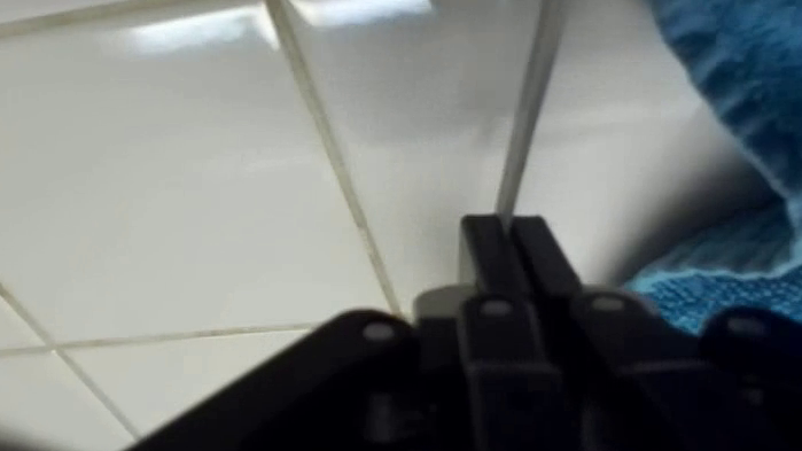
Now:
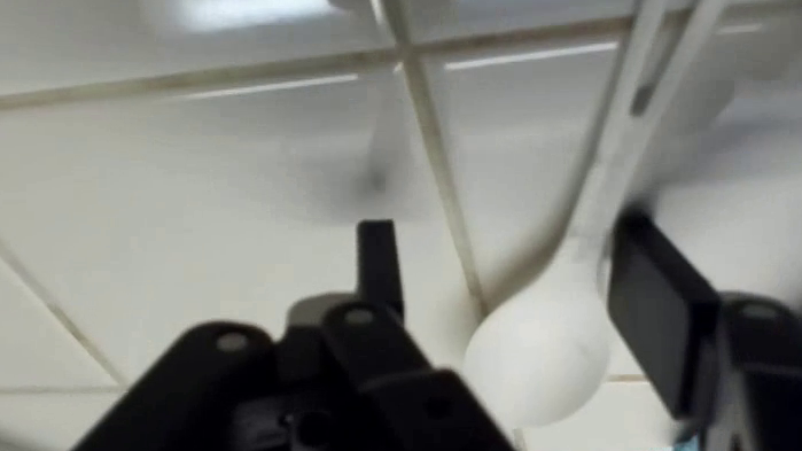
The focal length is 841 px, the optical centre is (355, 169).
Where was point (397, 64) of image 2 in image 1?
out of view
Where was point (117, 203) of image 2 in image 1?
[24, 147]
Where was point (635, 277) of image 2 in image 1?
moved
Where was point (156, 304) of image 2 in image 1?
[72, 253]
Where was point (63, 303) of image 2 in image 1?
out of view
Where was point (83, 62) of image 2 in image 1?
out of view
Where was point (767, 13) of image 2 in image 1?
out of view
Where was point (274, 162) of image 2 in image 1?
[161, 96]
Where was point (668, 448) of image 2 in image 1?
hidden
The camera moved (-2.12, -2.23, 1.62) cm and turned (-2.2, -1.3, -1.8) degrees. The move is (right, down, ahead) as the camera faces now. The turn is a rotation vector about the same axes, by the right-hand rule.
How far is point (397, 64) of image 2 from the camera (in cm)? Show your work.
In image 1: out of view, so can't triangulate
Estimated depth ≈ 14.2 cm
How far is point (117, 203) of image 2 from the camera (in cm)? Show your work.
In image 1: (24, 147)
Lens distortion: small
Corrected for the turn = (24, 147) rotated by (2.2, 1.3, 1.8) degrees = (47, 105)
Parallax in y = 105 − 203 = -98 px
Pixels from centre = 105 − 169 = -64 px
Depth = (focal length × move down − pixels from centre × move ahead) / parallax = (841 × (-2.23) − (-64) × 1.62) / (-98) = (-1875.43 − (-103.68)) / (-98) = -1771.75 / (-98) = 18.1 cm
